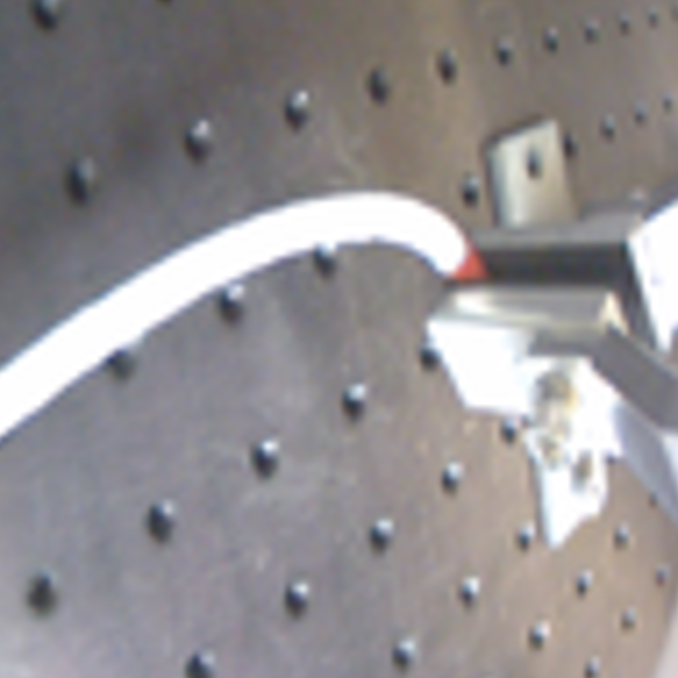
[request] Along the viewing direction, how far away is pixel column 424, row 581 (mm)? Number only.
[reply] 183
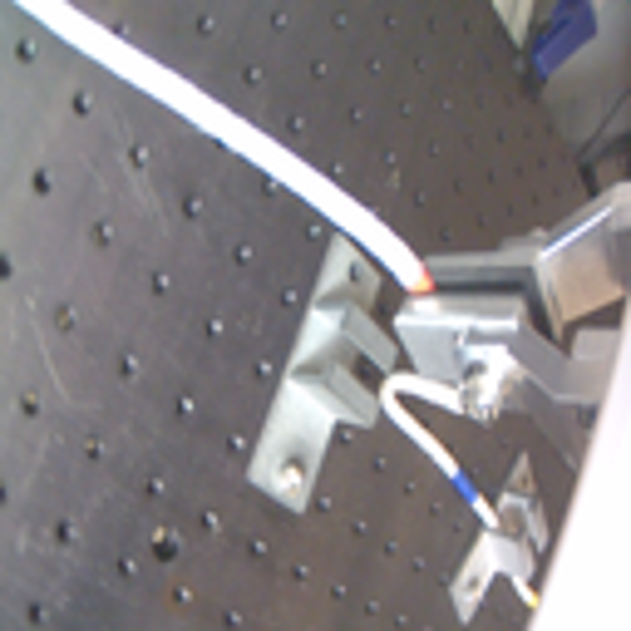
[request] Along the viewing direction, how far away is pixel column 465, row 81 (mm)? Number only.
[reply] 290
